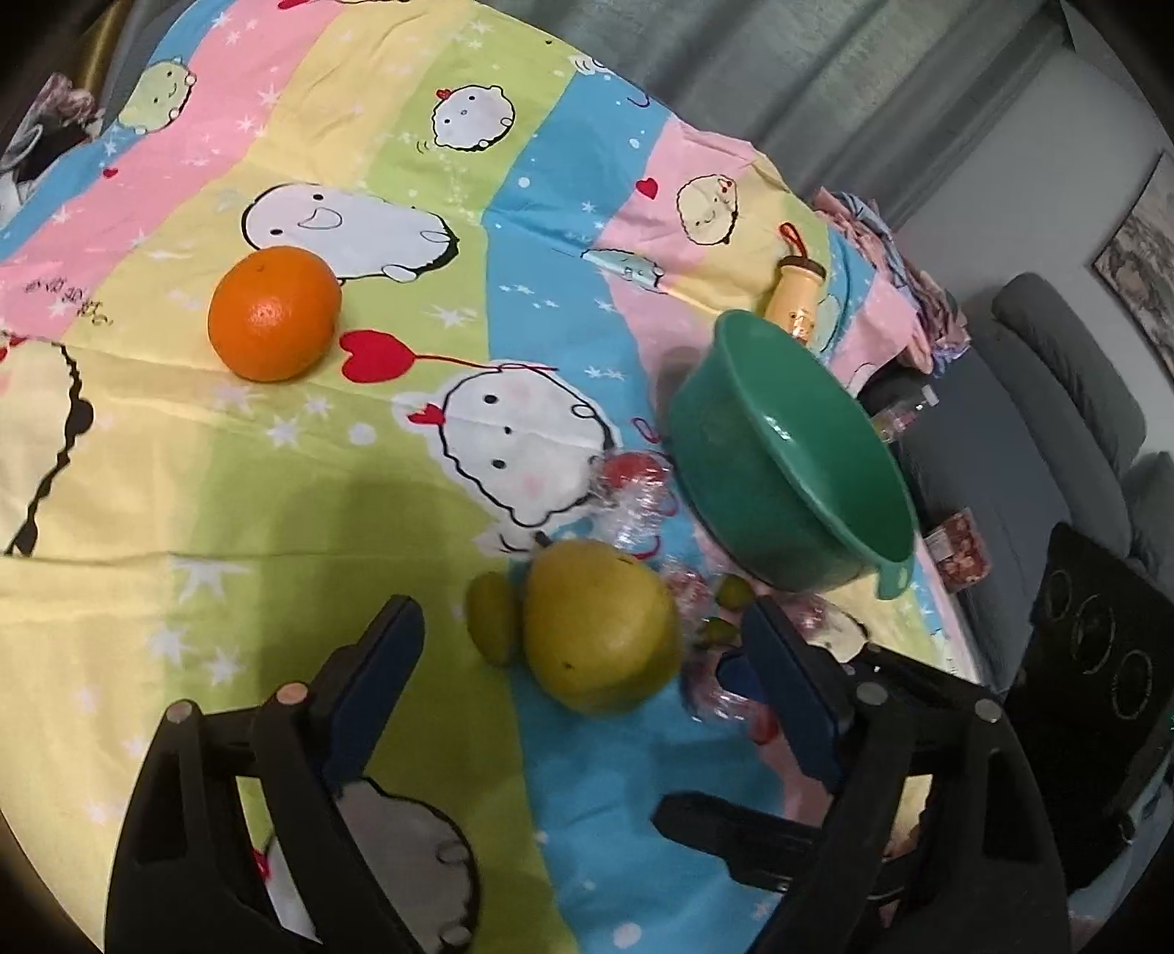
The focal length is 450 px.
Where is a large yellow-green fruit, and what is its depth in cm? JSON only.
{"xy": [601, 630], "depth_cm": 13.0}
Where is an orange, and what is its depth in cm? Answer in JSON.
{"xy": [275, 306], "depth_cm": 13.8}
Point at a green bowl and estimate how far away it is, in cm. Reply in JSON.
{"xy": [784, 468], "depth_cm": 19.4}
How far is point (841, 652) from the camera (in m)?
0.255
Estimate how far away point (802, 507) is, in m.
0.200
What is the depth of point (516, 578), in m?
0.175
